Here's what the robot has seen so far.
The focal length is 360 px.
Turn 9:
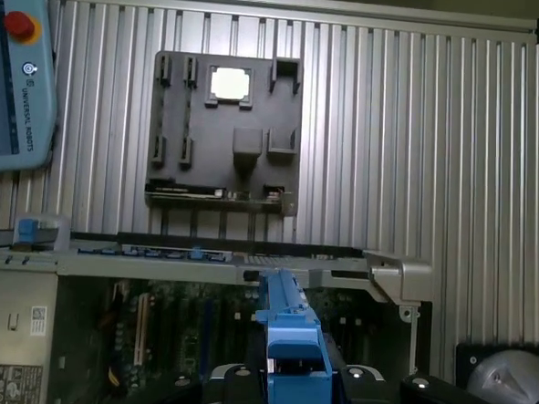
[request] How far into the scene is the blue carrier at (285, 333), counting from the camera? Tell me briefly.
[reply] 4.2 inches from the camera.
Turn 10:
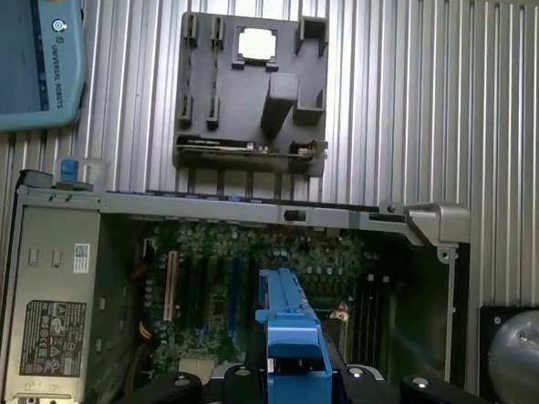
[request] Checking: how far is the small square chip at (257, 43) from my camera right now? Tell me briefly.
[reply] The depth is 19.0 inches.
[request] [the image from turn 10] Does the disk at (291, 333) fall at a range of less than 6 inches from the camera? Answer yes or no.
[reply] yes
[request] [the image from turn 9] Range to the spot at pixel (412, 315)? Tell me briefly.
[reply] Close to 13.1 inches.
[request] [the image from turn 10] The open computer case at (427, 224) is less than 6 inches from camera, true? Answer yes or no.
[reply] no
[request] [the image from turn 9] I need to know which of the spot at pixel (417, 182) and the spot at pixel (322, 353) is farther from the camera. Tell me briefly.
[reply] The spot at pixel (417, 182).
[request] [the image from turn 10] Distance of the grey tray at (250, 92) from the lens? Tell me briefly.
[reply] Around 19.3 inches.
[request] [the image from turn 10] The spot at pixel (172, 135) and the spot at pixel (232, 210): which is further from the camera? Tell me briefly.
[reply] The spot at pixel (172, 135) is further.
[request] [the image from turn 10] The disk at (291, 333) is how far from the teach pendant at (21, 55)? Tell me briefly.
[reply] About 20.4 inches.
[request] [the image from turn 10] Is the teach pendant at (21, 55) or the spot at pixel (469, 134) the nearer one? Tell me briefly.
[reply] It's the teach pendant at (21, 55).
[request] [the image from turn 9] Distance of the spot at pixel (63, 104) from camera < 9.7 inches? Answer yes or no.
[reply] no
